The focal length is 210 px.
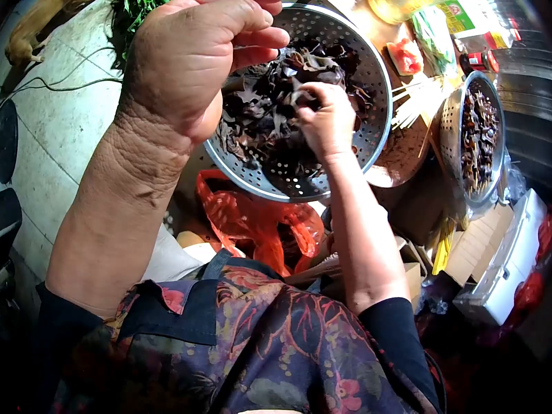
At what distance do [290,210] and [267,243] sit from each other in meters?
0.10

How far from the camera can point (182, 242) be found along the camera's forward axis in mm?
488

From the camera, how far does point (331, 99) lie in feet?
0.86

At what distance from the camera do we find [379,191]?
0.75 m

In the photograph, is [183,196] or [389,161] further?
[389,161]

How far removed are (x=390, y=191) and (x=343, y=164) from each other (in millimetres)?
601

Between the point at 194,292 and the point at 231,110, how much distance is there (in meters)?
0.29

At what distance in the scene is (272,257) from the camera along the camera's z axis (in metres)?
0.52

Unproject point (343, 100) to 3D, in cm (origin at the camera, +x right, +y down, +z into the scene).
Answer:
(10.0, -15.2, 26.8)

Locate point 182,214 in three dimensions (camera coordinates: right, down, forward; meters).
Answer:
(-0.272, 0.023, 0.581)

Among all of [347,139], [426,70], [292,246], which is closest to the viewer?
[347,139]

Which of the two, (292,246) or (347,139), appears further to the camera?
(292,246)

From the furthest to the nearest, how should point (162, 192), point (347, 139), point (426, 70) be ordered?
point (426, 70) > point (347, 139) > point (162, 192)

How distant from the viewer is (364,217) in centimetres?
26.1

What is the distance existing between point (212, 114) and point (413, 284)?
0.77 m

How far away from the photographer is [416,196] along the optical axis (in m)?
0.73

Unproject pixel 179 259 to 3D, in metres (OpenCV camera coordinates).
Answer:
(-0.158, 0.089, 0.320)

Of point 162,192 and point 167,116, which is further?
point 162,192

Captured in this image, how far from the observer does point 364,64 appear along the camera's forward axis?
0.30 meters

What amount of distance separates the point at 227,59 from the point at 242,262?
39.9 centimetres

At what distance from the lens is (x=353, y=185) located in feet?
0.90

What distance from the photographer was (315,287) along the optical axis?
1.046ft

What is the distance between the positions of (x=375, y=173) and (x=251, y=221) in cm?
40.0
